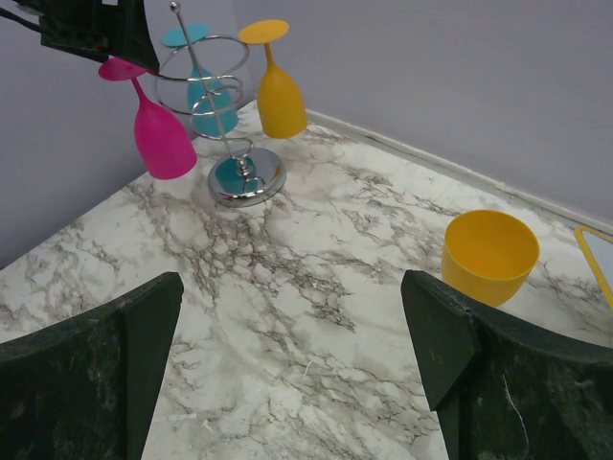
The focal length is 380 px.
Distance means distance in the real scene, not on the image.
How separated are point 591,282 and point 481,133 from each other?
0.878ft

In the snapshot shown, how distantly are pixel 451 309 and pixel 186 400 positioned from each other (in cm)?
44.6

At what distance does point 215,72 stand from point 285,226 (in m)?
0.454

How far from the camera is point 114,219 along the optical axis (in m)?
0.692

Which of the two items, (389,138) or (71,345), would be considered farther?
(389,138)

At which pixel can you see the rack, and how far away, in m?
(246, 176), 0.688 m

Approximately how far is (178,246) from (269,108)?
0.894 feet

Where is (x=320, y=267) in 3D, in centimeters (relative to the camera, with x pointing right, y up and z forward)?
(1.8, -5.3, 56.1)

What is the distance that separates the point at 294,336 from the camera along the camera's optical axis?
496 mm

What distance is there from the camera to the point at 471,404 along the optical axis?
90mm

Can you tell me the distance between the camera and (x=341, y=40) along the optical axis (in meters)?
0.674

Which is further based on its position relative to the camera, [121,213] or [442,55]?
[121,213]

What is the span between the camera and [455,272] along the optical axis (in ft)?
1.174

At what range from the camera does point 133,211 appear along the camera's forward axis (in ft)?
2.299

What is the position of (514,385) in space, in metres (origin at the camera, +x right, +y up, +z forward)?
(0.040, -0.030, 0.072)

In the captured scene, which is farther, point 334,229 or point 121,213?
point 121,213

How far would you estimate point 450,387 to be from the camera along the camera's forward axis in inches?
4.06

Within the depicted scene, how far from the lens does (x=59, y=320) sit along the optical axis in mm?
564
